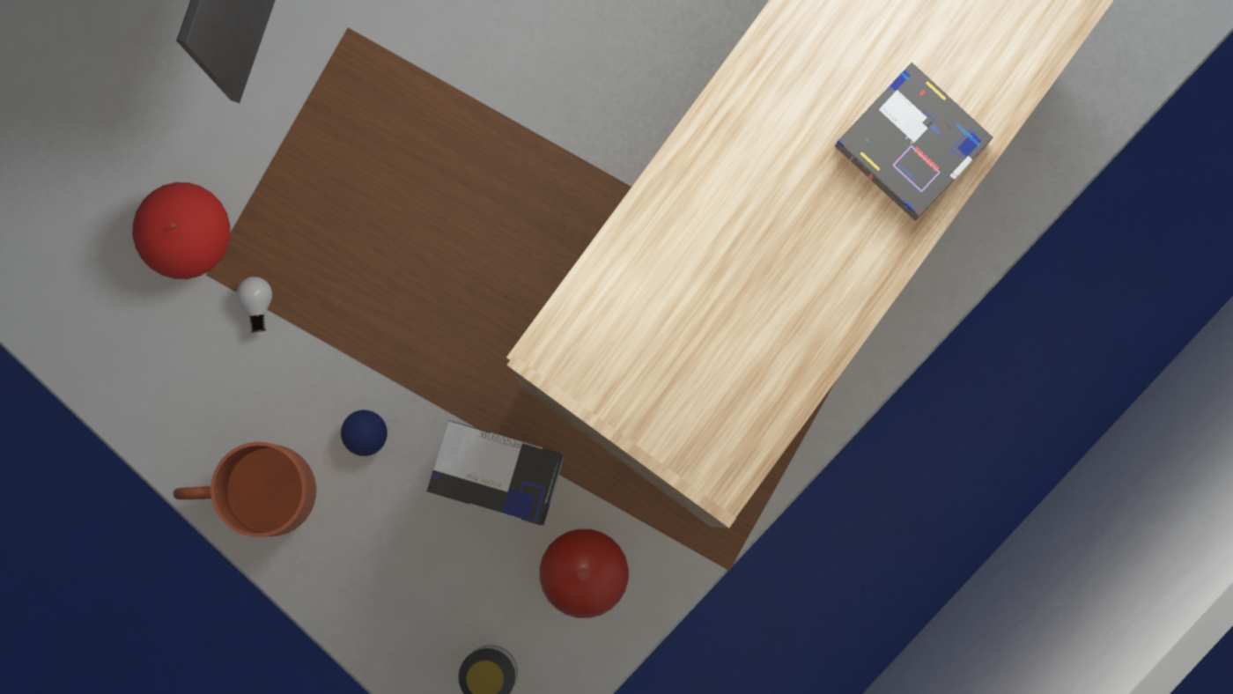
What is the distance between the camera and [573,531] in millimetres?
2737

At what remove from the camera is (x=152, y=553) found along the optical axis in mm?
3689

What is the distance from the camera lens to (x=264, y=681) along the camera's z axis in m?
3.681

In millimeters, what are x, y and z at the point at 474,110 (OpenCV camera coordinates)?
(-122, -203, 2801)

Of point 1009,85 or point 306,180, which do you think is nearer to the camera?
point 1009,85

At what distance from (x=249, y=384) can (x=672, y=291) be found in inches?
22.55

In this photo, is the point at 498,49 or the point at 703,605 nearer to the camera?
the point at 498,49

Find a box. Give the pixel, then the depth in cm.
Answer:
(495,473), 262.6 cm

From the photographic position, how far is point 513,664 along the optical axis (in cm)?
272.3

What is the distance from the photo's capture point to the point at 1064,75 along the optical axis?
110.36 inches

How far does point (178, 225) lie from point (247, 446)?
196 millimetres

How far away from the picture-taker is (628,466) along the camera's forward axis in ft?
9.105

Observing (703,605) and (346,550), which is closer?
(346,550)

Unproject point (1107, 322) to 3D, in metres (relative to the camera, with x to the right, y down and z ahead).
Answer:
(0.559, -0.028, 3.703)

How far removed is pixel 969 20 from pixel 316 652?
61.67 inches

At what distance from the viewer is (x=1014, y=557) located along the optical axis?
3.481 meters

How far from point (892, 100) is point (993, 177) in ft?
1.628

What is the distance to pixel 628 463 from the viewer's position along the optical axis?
2.669 meters
